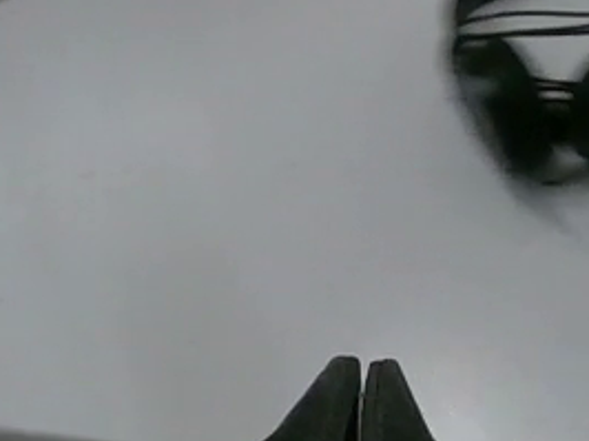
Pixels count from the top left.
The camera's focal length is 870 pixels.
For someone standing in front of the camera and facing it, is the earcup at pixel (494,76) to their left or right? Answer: left
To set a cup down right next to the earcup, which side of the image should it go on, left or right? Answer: right
